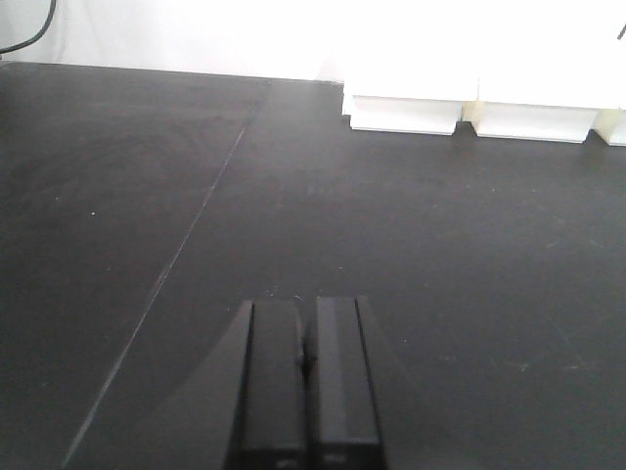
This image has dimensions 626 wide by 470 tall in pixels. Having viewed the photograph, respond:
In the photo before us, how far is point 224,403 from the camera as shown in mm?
75

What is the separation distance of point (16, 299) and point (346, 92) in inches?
15.89

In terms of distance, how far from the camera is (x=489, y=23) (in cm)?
72.0

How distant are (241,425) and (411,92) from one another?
536 mm

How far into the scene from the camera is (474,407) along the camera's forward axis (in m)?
0.274

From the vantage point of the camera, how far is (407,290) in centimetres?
35.5

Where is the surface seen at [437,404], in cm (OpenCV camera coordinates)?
(7.3, 10.6, 26.6)

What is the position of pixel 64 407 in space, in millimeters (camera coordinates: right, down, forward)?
(-130, 106, 263)

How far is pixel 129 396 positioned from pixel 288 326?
211 mm

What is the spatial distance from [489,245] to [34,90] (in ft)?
2.096

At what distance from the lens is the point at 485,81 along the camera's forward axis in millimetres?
562

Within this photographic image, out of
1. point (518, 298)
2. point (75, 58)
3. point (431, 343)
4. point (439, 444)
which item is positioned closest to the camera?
point (439, 444)

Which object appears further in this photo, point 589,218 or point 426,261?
point 589,218

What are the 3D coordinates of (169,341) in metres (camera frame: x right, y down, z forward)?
(-0.085, 0.082, 0.306)

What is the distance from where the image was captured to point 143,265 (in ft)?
1.211

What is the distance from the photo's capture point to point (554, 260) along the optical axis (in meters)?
0.394

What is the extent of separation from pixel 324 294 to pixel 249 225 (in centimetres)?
10.5

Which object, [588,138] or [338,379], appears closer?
[338,379]

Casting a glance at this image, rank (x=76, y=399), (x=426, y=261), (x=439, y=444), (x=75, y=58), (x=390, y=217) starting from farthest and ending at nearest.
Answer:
(x=75, y=58) → (x=390, y=217) → (x=426, y=261) → (x=76, y=399) → (x=439, y=444)

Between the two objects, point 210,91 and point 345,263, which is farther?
point 210,91

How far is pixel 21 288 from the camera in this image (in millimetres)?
342

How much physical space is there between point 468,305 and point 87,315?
26.0 centimetres

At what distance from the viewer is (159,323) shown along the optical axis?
1.047 feet
